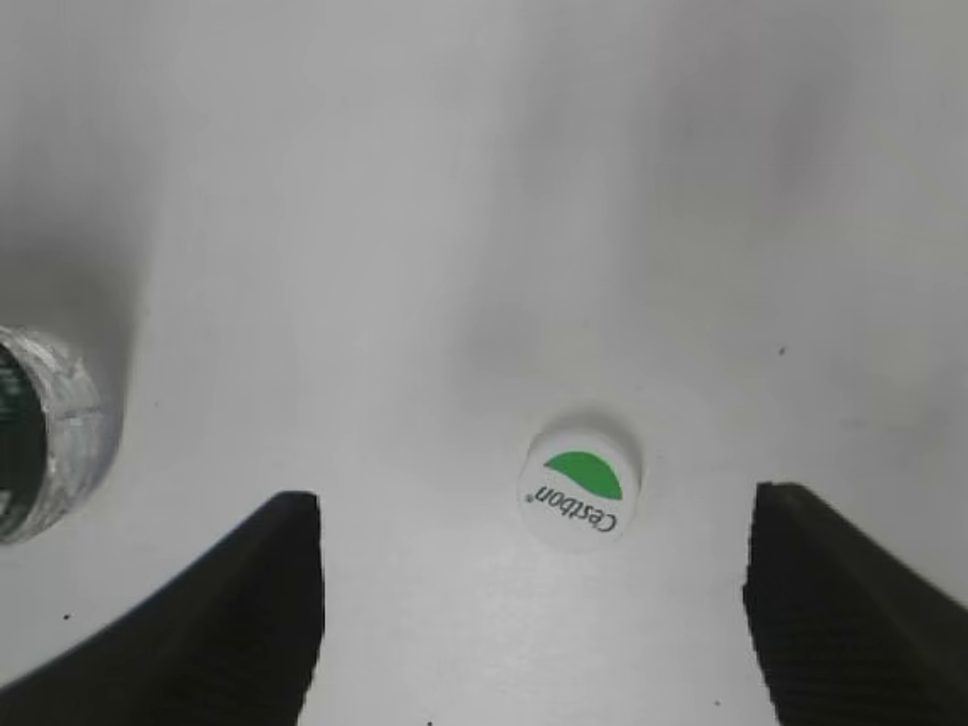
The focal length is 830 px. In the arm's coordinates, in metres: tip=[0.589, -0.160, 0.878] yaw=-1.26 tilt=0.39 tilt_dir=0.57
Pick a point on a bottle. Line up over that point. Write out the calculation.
Bottle: pixel (58, 427)
Going straight down, the gripper lands at: (566, 463)
Gap right in the picture ≈ -0.124 m
Gap up in the picture ≈ 0.009 m
Picture right, in the arm's axes = (cos(yaw), sin(yaw)) = (cos(-1.26), sin(-1.26)) = (0.306, -0.952)
Picture up, in the arm's axes = (-sin(yaw), cos(yaw)) = (0.952, 0.306)
Move = gap right × picture right + gap up × picture up = -0.124 × (0.306, -0.952) + 0.009 × (0.952, 0.306) = (-0.029, 0.121) m
Target = tip + move = (0.589, -0.160) + (-0.029, 0.121) = (0.560, -0.039) m
Distance to move = √((-0.029)² + 0.121²) = 0.124 m
Lined up to begin with (within 0.02 m)? 0.124 ≥ 0.02, so no
